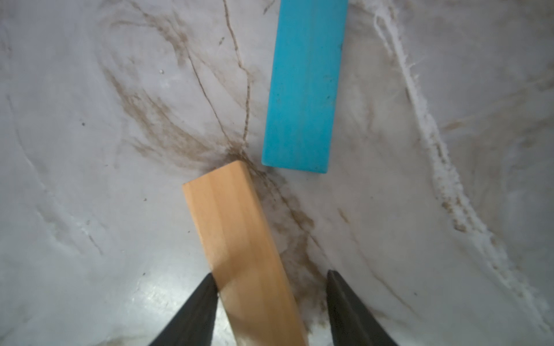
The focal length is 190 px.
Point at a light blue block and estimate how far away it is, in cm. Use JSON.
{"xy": [312, 20], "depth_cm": 8.4}
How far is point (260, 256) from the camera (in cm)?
8.1
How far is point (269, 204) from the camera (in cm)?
9.9
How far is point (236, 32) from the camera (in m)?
0.100
